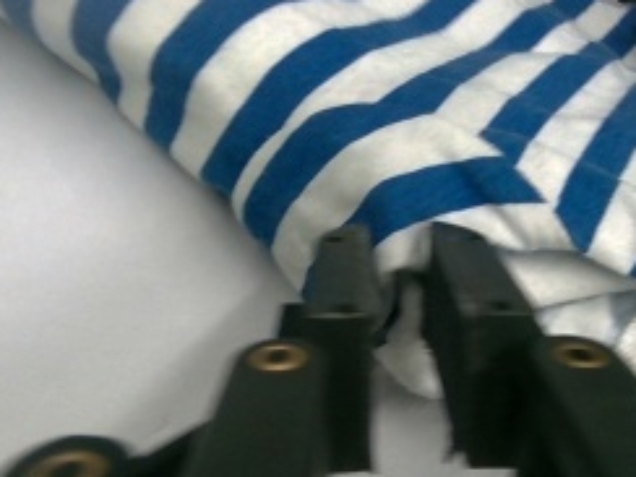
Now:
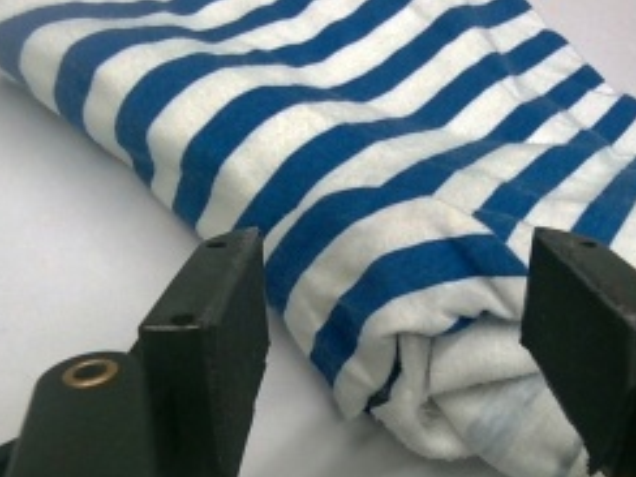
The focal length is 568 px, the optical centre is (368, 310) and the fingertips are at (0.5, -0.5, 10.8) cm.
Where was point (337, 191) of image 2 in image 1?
[328, 108]
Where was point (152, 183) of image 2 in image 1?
[119, 101]
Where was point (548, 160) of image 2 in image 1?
[558, 70]
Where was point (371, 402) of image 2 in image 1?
[371, 343]
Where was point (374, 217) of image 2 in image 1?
[370, 138]
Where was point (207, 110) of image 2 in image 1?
[174, 12]
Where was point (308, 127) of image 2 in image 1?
[293, 32]
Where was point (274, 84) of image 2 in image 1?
out of view
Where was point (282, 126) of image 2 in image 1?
[263, 31]
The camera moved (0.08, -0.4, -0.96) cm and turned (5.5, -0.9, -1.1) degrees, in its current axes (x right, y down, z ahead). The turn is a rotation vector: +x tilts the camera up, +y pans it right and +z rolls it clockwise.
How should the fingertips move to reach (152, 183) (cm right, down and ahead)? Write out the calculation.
In image 1: (119, 101)
Lens distortion: small
Without the rotation = (119, 101) rotated by (-5.5, 0.9, 1.1) degrees = (140, 158)
Disparity in y = 158 - 183 = -25 px
Pixels from centre = 158 - 310 = -152 px
Depth = (focal length · move down - pixels from centre · move ahead) / disparity = (568 · (-0.4) - (-152) · (-0.96)) / (-25) = (-227.2 - 145.92) / (-25) = -373.12 / (-25) = 14.9 cm
Right of the camera = (x - centre x) · depth / focal length = (152 - 368) · 14.9 / 568 = -5.7 cm
Down from the camera = (y - centre y) · depth / focal length = (183 - 310) · 14.9 / 568 = -3.3 cm
From the fingertips = (right, down, depth) - fingertips = (-5.7, -3.3, 14.9) - (0.5, -0.5, 10.8) = (-6.2, -2.8, 4.1) cm
Between the fingers? no
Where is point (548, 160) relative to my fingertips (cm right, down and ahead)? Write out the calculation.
In image 1: (558, 70)
Lens distortion: small
Without the rotation = (558, 70) rotated by (-5.5, 0.9, 1.1) degrees = (565, 134)
Disparity in y = 134 - 160 = -26 px
Pixels from centre = 134 - 310 = -176 px
Depth = (focal length · move down - pixels from centre · move ahead) / disparity = (568 · (-0.4) - (-176) · (-0.96)) / (-26) = (-227.2 - 168.96) / (-26) = -396.16 / (-26) = 15.2 cm
Right of the camera = (x - centre x) · depth / focal length = (548 - 368) · 15.2 / 568 = 4.8 cm
Down from the camera = (y - centre y) · depth / focal length = (160 - 310) · 15.2 / 568 = -4.0 cm
From the fingertips = (right, down, depth) - fingertips = (4.8, -4.0, 15.2) - (0.5, -0.5, 10.8) = (4.3, -3.5, 4.4) cm
Between the fingers? no
